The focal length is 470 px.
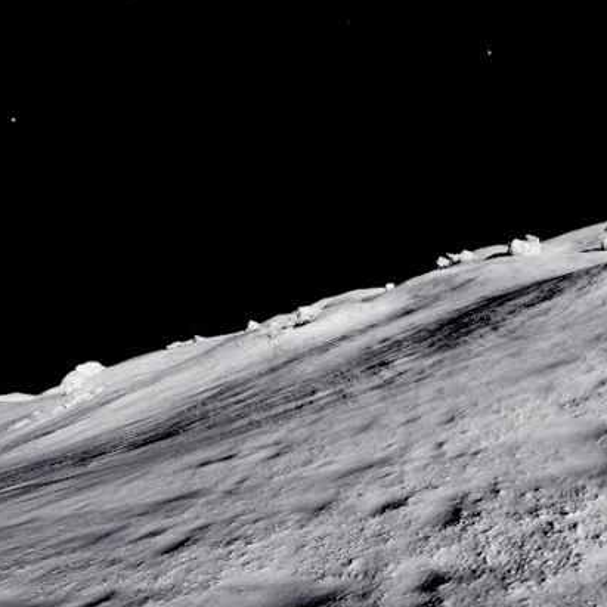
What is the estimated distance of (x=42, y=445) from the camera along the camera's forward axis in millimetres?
33804

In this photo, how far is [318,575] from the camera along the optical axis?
16.8 feet

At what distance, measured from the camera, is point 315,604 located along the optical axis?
4.50 m

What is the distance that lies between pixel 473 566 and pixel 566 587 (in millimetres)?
940

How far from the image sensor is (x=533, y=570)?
14.0 ft

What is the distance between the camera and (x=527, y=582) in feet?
13.5

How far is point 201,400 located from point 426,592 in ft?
88.3

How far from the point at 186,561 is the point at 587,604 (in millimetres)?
4907

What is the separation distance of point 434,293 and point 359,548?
50.5 metres

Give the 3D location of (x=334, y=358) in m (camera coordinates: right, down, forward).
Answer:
(1.95, 3.47, 28.40)

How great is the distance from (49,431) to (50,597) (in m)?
37.5

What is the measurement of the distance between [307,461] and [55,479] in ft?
37.7

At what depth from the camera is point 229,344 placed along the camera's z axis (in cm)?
5173

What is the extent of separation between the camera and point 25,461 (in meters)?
26.9

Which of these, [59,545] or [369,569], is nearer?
[369,569]

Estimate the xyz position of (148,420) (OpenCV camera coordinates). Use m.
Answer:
(-9.39, 7.30, 29.00)

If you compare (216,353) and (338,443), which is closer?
(338,443)

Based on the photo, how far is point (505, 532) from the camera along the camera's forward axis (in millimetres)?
5022

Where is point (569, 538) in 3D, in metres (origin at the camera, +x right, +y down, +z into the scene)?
(2.87, 2.54, 4.64)

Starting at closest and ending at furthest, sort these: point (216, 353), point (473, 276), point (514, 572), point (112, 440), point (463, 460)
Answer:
point (514, 572) < point (463, 460) < point (112, 440) < point (216, 353) < point (473, 276)

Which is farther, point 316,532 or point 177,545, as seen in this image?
point 177,545

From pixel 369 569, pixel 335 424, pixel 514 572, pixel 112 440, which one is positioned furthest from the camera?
pixel 112 440

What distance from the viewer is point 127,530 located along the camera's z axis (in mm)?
8205
